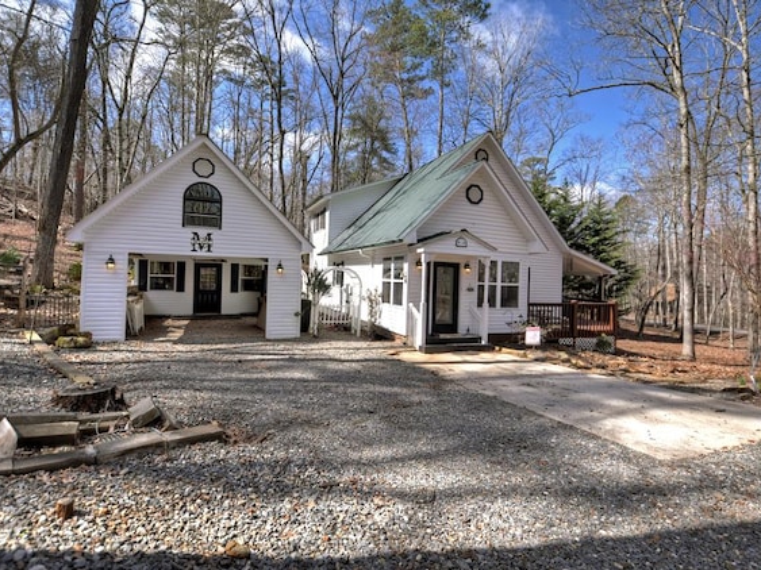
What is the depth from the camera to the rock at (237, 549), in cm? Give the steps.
Edges: (225, 546), (250, 556)
Actual size across the line of sight ~ 17.0 cm
Apparent size = sqrt((250 - 225)**2 + (556 - 546)**2) = 27 px
Focal length ~ 440 px
Depth = focal length * actual size / apparent size = 440 * 17.0 / 27 = 277.0 cm
